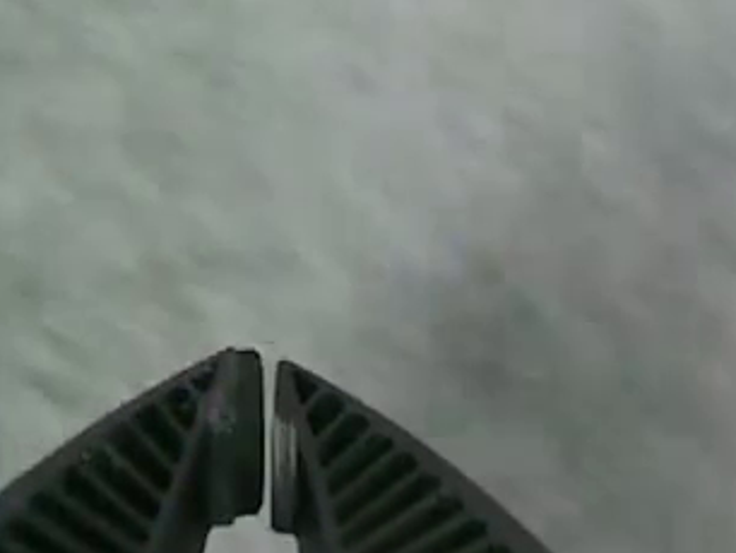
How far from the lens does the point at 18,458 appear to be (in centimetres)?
21.2

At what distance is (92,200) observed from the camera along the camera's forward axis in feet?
0.707

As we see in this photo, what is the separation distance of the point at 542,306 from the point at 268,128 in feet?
0.243

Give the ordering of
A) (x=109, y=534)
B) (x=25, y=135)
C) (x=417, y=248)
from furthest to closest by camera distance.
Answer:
(x=417, y=248) → (x=25, y=135) → (x=109, y=534)

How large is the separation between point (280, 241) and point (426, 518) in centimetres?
12.8

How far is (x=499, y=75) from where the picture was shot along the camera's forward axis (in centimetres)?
24.3

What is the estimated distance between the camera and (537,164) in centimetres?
24.6

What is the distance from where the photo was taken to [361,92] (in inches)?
9.17

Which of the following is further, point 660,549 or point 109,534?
point 660,549

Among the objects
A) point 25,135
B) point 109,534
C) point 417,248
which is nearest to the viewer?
point 109,534

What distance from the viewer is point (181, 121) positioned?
0.221 meters

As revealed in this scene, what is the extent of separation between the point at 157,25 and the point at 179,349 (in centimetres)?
6.7

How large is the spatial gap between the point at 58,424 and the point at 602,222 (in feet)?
0.419

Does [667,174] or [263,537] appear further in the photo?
[667,174]

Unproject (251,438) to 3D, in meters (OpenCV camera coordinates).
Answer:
(-0.013, 0.019, 0.125)

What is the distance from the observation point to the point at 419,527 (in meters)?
0.105

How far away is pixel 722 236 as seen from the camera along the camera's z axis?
10.29 inches

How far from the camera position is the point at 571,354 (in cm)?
24.9

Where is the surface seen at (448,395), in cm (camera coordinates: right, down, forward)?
(1.8, 2.6, 24.0)

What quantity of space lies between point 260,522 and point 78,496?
0.411 ft

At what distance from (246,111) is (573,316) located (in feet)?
0.288

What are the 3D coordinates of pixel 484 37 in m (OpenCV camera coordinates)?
(0.026, -0.054, 0.242)

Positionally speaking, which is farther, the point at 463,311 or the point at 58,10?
the point at 463,311
